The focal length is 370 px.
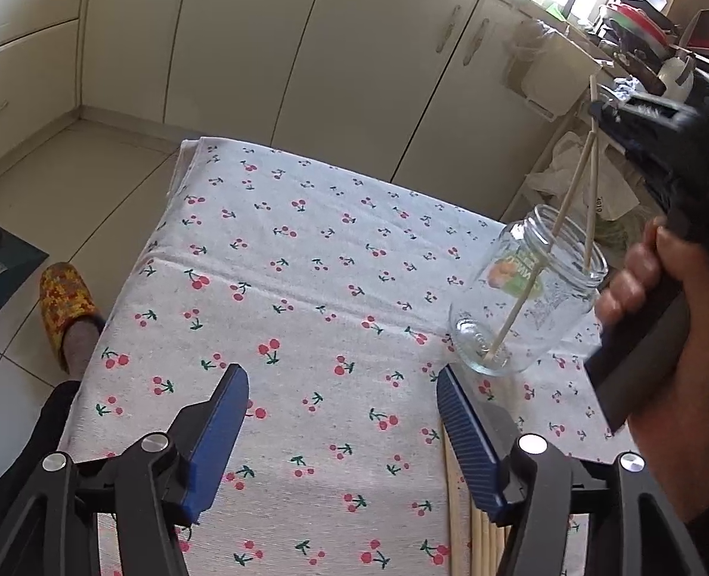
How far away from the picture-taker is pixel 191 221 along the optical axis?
0.837ft

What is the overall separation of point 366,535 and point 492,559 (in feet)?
0.275

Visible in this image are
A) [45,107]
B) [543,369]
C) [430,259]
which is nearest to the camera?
[543,369]

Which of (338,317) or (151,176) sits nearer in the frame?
(338,317)

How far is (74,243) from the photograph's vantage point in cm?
66.9

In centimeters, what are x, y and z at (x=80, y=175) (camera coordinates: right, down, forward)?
(-77.6, -31.5, 79.5)

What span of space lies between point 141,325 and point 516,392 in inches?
10.71

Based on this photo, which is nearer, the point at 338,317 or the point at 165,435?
the point at 165,435

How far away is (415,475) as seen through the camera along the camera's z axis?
193 mm

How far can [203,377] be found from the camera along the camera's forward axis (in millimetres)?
185

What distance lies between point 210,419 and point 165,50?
1124 millimetres

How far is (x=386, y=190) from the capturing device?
0.392 meters

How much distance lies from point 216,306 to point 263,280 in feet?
0.137

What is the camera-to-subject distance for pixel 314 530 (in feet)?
0.498

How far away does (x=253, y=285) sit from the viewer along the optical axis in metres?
0.242

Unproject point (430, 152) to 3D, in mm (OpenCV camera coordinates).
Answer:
(218, -382, 976)

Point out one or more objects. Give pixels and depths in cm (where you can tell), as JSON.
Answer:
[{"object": "cherry-print cloth", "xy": [319, 271], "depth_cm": 27.6}, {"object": "glass jar", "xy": [528, 295]}]

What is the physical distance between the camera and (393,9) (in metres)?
0.703
